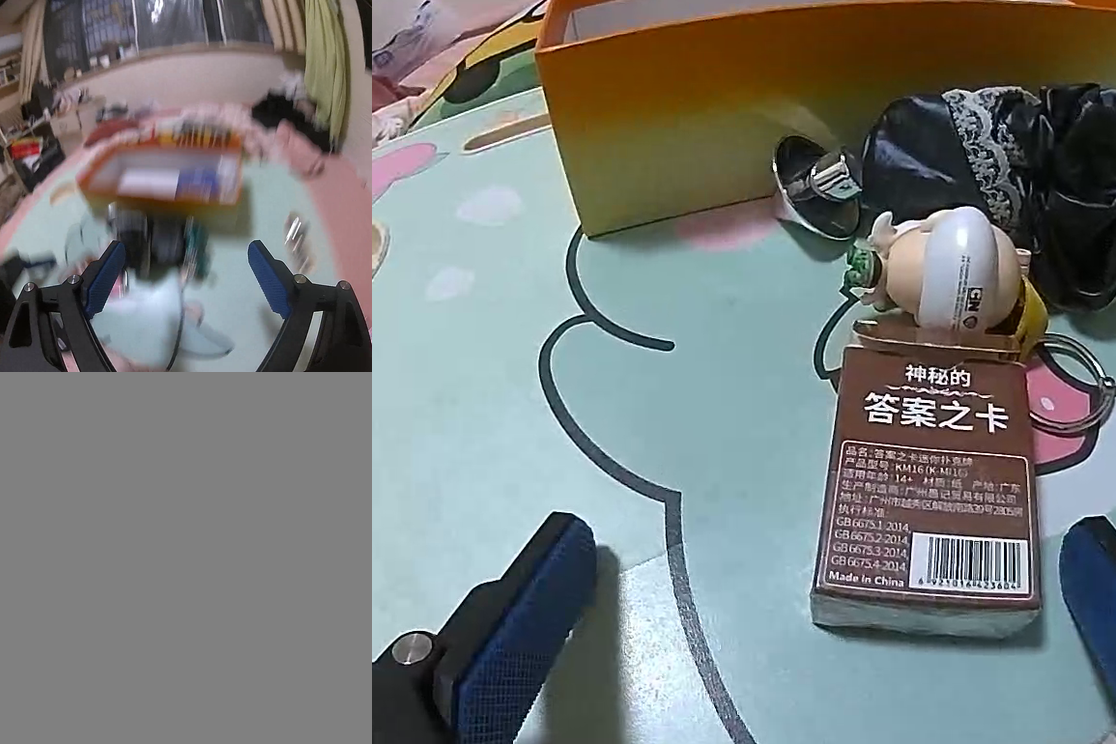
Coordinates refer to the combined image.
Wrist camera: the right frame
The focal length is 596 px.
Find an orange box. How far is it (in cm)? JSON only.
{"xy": [829, 88], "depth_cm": 17.3}
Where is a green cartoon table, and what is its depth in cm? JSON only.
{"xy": [394, 387], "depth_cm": 14.2}
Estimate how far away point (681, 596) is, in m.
0.110
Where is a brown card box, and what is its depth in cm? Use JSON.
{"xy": [930, 484], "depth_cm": 10.6}
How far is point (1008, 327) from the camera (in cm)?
13.6
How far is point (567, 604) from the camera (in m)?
0.096
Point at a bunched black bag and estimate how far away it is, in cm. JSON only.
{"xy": [1032, 185], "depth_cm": 13.6}
